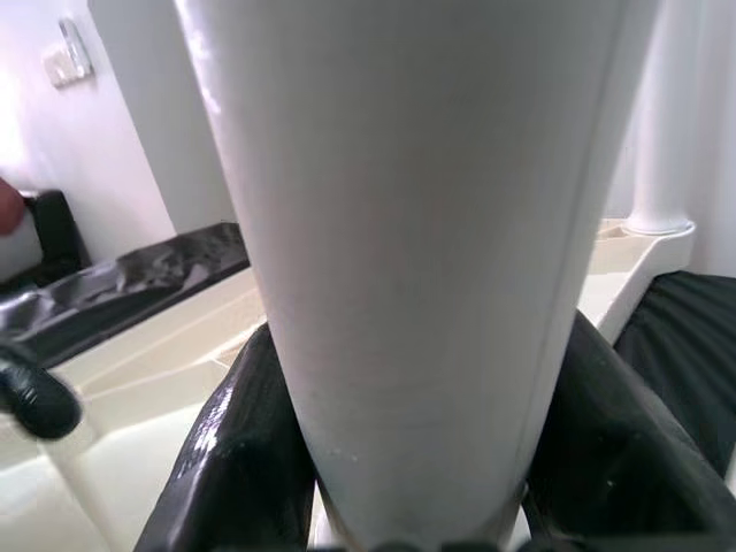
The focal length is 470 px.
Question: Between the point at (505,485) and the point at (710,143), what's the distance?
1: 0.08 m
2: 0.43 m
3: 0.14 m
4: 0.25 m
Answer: 2

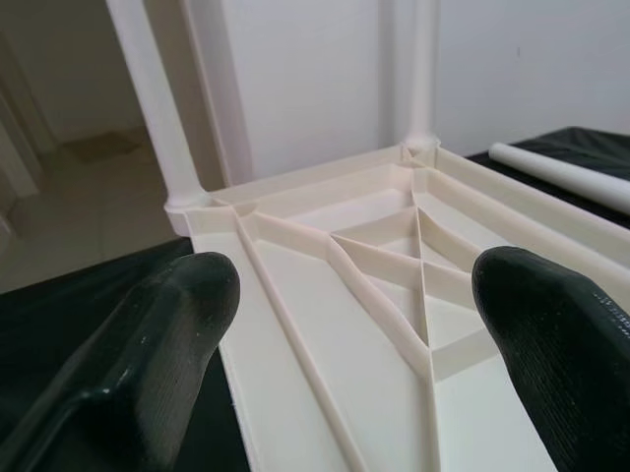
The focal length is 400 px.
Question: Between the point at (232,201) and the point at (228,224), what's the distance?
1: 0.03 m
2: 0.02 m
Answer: 1

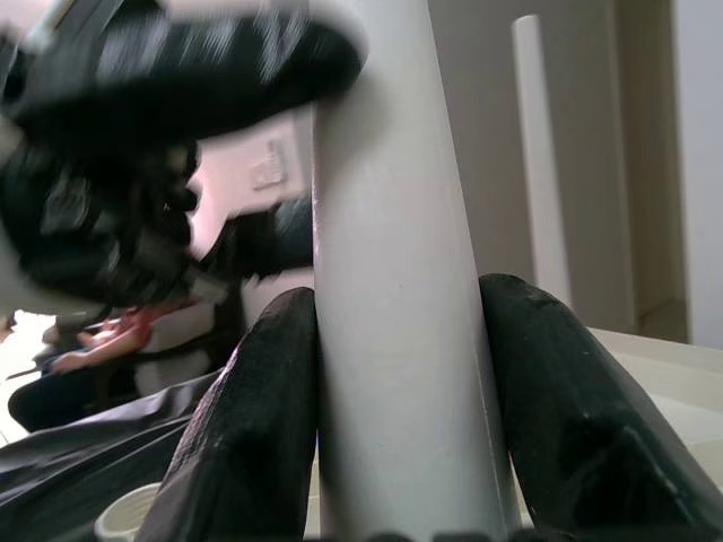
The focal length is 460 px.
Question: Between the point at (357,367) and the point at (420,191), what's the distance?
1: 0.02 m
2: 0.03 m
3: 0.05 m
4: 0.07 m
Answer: 2

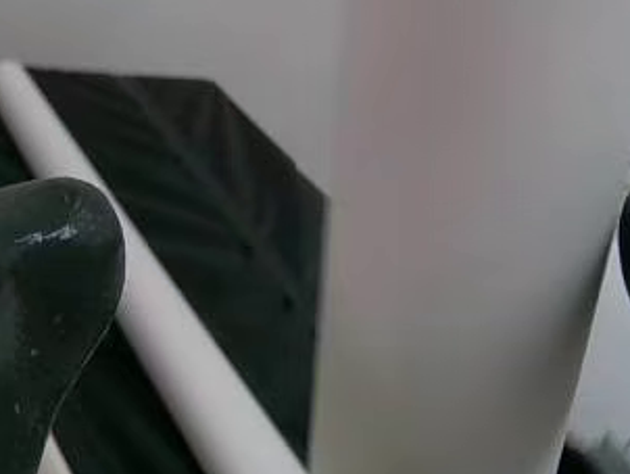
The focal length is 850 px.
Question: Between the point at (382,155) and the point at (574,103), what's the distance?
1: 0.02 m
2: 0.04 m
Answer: 1

